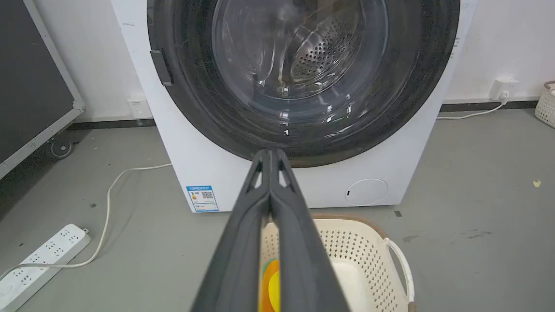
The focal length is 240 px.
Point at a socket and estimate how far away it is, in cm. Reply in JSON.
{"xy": [505, 86], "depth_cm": 98.6}
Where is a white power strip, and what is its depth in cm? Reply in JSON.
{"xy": [26, 279], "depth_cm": 55.7}
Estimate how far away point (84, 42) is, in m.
0.937
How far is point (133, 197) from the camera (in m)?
0.807
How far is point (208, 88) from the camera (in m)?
0.439
